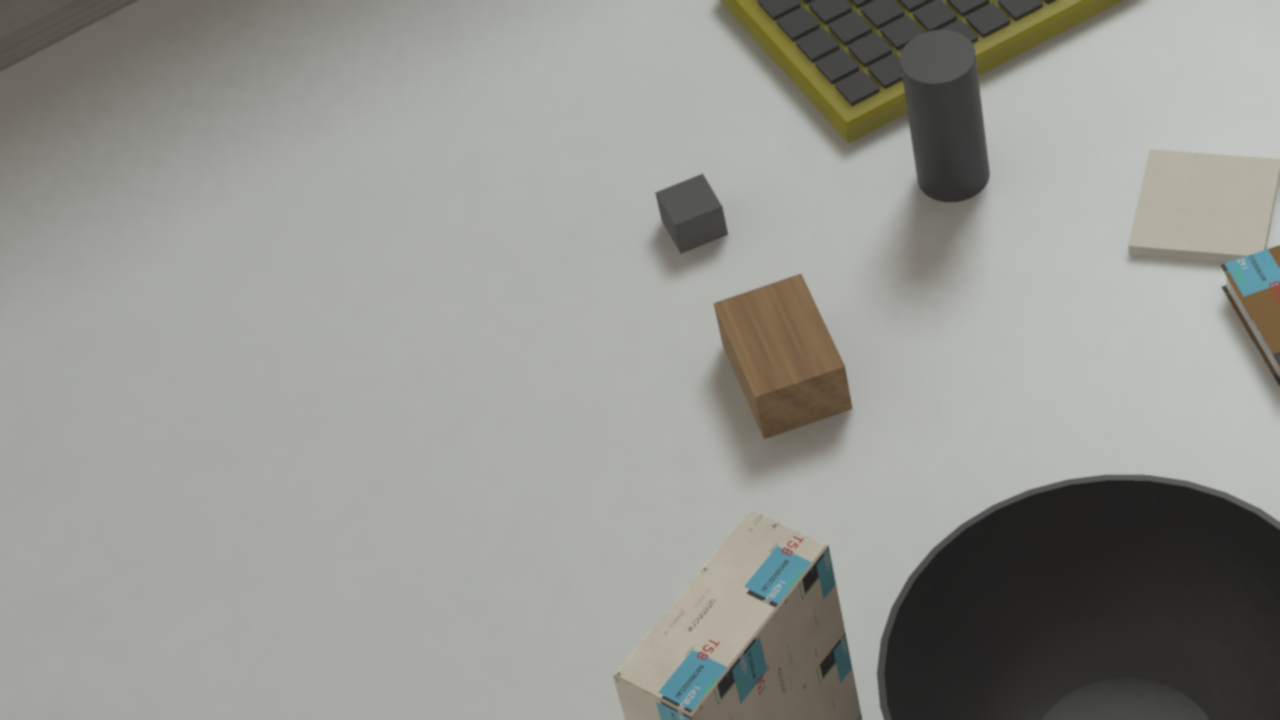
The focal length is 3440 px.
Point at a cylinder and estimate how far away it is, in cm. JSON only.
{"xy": [945, 115], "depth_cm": 160.2}
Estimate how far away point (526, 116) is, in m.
1.732
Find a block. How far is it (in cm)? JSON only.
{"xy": [783, 356], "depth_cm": 156.0}
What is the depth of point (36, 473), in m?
1.628
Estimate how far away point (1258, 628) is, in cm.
142.6
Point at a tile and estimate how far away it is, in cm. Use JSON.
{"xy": [1204, 206], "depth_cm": 161.1}
